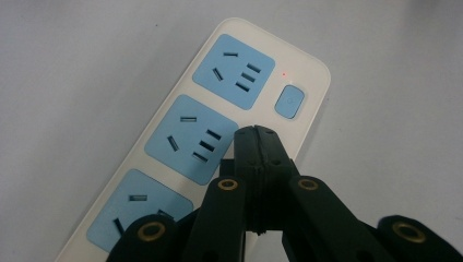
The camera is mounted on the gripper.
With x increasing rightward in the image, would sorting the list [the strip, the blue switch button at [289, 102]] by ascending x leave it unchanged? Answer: Yes
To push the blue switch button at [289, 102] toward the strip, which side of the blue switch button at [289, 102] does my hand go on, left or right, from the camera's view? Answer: Right
